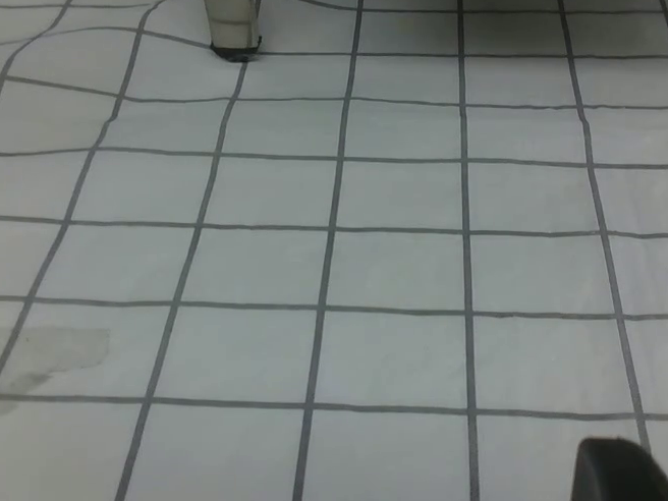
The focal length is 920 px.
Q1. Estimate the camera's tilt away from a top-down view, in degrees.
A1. 47°.

